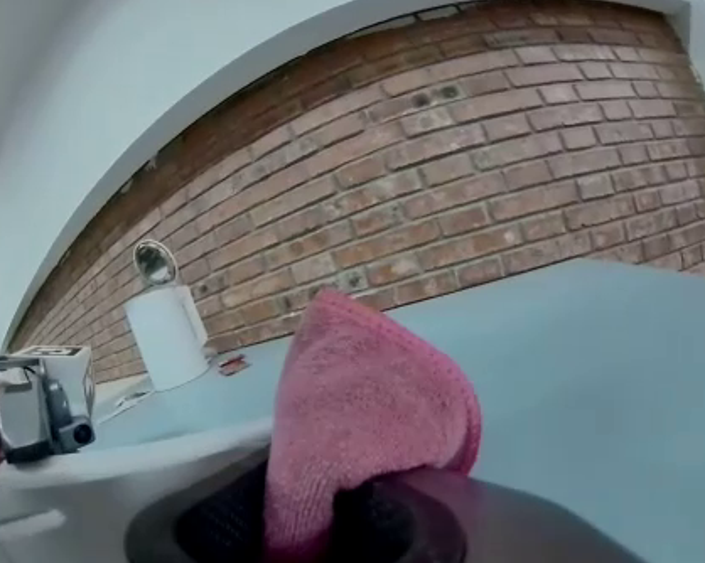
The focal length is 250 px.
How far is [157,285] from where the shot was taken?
0.534 metres

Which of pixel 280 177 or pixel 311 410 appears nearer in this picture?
pixel 311 410

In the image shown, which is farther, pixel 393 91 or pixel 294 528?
pixel 393 91

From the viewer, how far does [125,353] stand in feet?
2.500

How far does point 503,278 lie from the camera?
54.3 centimetres

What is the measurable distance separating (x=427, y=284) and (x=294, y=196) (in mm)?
370

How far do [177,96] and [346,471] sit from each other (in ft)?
2.591

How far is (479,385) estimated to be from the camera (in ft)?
0.655

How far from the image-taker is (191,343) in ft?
1.595

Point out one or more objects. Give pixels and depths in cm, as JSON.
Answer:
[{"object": "cloth", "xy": [358, 417], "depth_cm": 8.1}]

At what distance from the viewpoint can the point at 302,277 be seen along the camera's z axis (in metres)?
0.614

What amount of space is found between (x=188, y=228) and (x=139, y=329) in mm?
351

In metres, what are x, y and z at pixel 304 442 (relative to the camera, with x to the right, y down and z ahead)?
(-0.015, 0.055, 0.075)

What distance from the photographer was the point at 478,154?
531 mm

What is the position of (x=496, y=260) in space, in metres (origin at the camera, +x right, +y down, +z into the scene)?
(0.315, -0.051, 0.544)

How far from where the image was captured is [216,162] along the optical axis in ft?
2.045

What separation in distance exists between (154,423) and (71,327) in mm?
1304

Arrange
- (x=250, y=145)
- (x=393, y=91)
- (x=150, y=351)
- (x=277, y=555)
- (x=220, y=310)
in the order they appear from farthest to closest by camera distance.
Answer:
(x=220, y=310) > (x=250, y=145) > (x=393, y=91) > (x=150, y=351) > (x=277, y=555)
